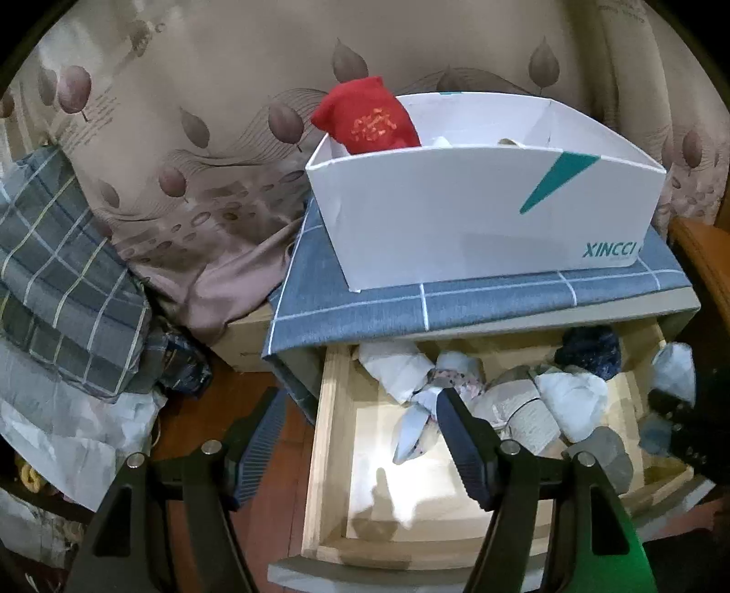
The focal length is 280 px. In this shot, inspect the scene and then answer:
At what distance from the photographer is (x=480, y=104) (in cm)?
25.9

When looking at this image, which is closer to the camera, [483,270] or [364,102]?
[364,102]

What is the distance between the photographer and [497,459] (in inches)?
2.69

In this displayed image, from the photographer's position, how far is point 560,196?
143mm

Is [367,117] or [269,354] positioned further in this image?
[269,354]

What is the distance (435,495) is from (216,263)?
0.648 meters

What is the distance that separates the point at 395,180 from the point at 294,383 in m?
0.219

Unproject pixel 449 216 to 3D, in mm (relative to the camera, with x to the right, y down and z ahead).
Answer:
(58, -65, 170)

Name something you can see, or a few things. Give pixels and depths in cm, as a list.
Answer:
- white XINCCI box (456,227): 17.7 cm
- blue checked cloth (456,301): 20.0 cm
- open wooden drawer (328,437): 22.9 cm
- leaf-print curtain (182,113): 29.9 cm
- red underwear (369,123): 17.0 cm

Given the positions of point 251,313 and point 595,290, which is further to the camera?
point 251,313

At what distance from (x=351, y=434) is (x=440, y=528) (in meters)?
0.143

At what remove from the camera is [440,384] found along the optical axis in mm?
270

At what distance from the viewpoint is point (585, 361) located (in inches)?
9.54

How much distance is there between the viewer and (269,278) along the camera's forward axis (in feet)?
1.882

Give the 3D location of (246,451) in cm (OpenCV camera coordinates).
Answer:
(-3.4, 4.1, 7.3)

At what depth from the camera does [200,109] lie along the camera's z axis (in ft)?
0.981

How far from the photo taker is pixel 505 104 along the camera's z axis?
25.1 centimetres

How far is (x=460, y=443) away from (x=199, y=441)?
82.2 cm
